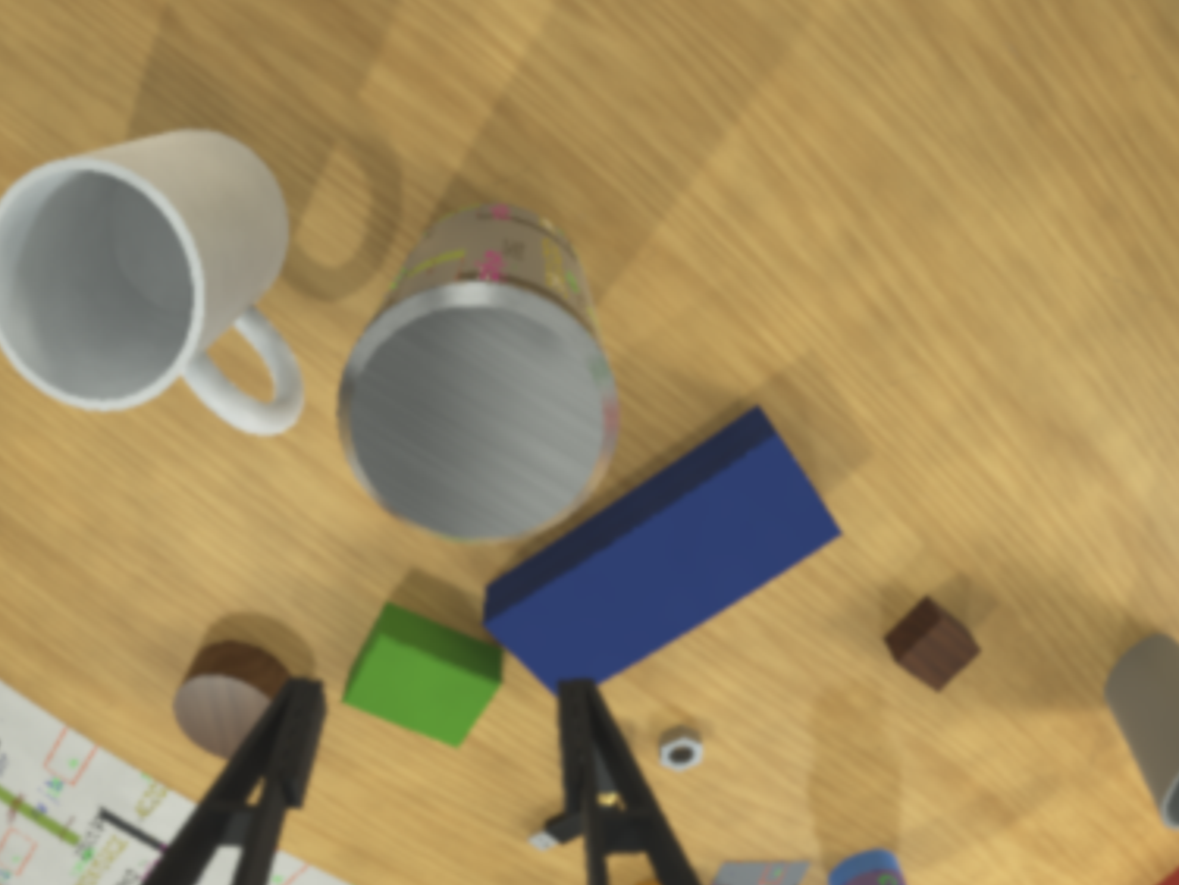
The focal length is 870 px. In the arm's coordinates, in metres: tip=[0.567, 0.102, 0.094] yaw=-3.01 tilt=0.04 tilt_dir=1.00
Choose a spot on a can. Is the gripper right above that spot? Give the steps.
Can: pixel (481, 384)
Where the gripper would land: (473, 446)
Offset right in the image: about 0.003 m
Offset up in the image: about 0.015 m
Image right, in the arm's axes = (cos(yaw), sin(yaw)) = (cos(-3.01), sin(-3.01)) = (-0.991, -0.131)
Image up, in the arm's axes = (-sin(yaw), cos(yaw)) = (0.131, -0.991)
Move = offset right * image right + offset up * image up = 0.003 * (-0.991, -0.131) + 0.015 * (0.131, -0.991) = (-0.001, -0.015) m
Goal = tip + move = (0.567, 0.102) + (-0.001, -0.015) = (0.566, 0.087) m
Distance to move = sqrt((-0.001)^2 + (-0.015)^2) = 0.015 m
Lined up (within 0.02 m)? 0.015 < 0.02, so yes
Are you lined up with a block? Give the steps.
Block: pixel (663, 557)
Where the gripper would land: (473, 446)
Offset right in the image: about 0.063 m
Offset up in the image: about -0.089 m
Image right, in the arm's axes = (cos(yaw), sin(yaw)) = (cos(-3.01), sin(-3.01)) = (-0.991, -0.131)
Image up, in the arm's axes = (-sin(yaw), cos(yaw)) = (0.131, -0.991)
Move = offset right * image right + offset up * image up = 0.063 * (-0.991, -0.131) + (-0.089) * (0.131, -0.991) = (-0.074, 0.080) m
Goal = tip + move = (0.567, 0.102) + (-0.074, 0.080) = (0.493, 0.182) m
Distance to move = sqrt((-0.074)^2 + 0.080^2) = 0.109 m
Lined up (within 0.02 m)? 0.109 >= 0.02, so no
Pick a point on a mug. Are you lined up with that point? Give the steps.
Mug: pixel (126, 274)
Where the gripper would land: (473, 446)
Offset right in the image: about -0.137 m
Offset up in the image: about 0.017 m
Image right, in the arm's axes = (cos(yaw), sin(yaw)) = (cos(-3.01), sin(-3.01)) = (-0.991, -0.131)
Image up, in the arm's axes = (-sin(yaw), cos(yaw)) = (0.131, -0.991)
Move = offset right * image right + offset up * image up = -0.137 * (-0.991, -0.131) + 0.017 * (0.131, -0.991) = (0.138, 0.001) m
Goal = tip + move = (0.567, 0.102) + (0.138, 0.001) = (0.705, 0.103) m
Distance to move = sqrt(0.138^2 + 0.001^2) = 0.138 m
Lined up (within 0.02 m)? 0.138 >= 0.02, so no
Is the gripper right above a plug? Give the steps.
Plug: pixel (562, 830)
Where the gripper would land: (473, 446)
Offset right in the image: about 0.030 m
Offset up in the image: about -0.267 m
Image right, in the arm's axes = (cos(yaw), sin(yaw)) = (cos(-3.01), sin(-3.01)) = (-0.991, -0.131)
Image up, in the arm's axes = (-sin(yaw), cos(yaw)) = (0.131, -0.991)
Move = offset right * image right + offset up * image up = 0.030 * (-0.991, -0.131) + (-0.267) * (0.131, -0.991) = (-0.065, 0.261) m
Goal = tip + move = (0.567, 0.102) + (-0.065, 0.261) = (0.502, 0.363) m
Distance to move = sqrt((-0.065)^2 + 0.261^2) = 0.269 m
Lined up (within 0.02 m)? 0.269 >= 0.02, so no
